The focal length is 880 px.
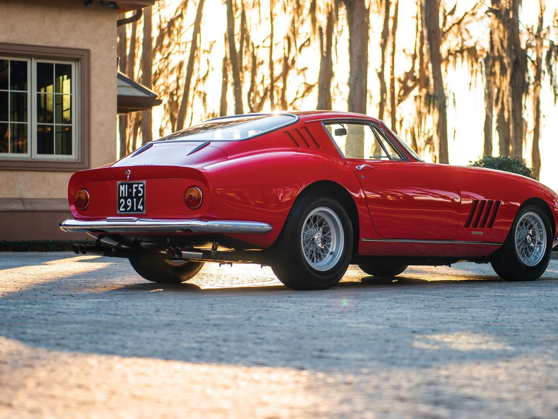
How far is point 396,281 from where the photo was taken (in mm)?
8488

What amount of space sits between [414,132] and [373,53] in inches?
172

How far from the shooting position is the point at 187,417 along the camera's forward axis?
276 cm

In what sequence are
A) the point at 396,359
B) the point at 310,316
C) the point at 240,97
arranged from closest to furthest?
the point at 396,359
the point at 310,316
the point at 240,97

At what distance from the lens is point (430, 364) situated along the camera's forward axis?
3.59 m

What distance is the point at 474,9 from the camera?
2771 cm

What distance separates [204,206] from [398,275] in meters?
3.78

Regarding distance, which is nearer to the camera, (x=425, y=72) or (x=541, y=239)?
(x=541, y=239)

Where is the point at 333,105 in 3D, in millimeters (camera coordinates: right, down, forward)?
(2016, -3858, 32890)

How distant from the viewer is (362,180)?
720 centimetres

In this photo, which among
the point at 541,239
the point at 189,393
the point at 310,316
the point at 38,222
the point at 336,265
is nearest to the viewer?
the point at 189,393

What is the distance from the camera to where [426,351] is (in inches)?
154

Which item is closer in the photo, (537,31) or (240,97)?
(537,31)

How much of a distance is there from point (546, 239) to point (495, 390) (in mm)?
5837

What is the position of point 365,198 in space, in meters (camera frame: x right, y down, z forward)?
(0.71, -0.09, 7.19)

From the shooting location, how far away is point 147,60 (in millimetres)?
31589

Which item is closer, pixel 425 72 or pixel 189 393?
pixel 189 393

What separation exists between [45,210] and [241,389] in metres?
12.3

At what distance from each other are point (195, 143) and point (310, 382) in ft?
13.2

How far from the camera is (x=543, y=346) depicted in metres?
4.09

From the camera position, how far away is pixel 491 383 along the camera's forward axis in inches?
128

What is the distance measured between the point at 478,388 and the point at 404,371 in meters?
0.37

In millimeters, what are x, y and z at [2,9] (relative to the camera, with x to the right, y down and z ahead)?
(-4573, -3308, 14769)
